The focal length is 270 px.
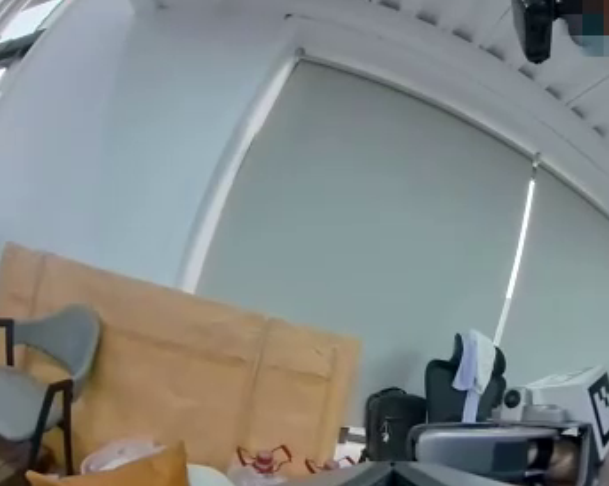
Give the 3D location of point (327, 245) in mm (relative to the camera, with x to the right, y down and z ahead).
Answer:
(117, 12, 1422)

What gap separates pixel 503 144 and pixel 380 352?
1.655 metres

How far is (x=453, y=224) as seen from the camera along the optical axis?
1.437 meters

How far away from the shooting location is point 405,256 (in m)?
1.399

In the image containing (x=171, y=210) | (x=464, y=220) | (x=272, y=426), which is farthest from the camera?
(x=464, y=220)

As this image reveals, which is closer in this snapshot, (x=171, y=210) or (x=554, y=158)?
(x=171, y=210)

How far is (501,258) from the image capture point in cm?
137.6

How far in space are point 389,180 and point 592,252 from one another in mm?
1719

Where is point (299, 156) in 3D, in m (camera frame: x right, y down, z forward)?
(-0.038, -0.473, 1.554)

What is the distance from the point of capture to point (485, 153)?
1555mm

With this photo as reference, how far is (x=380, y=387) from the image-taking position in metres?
1.241

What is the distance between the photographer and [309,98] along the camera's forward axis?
1664 mm

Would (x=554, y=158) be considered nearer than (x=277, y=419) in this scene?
No

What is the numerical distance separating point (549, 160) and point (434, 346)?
5.337 feet

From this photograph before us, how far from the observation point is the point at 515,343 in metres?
1.228

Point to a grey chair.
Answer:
(36, 369)

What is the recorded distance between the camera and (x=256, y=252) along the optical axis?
141.7 centimetres

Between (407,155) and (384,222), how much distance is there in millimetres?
461
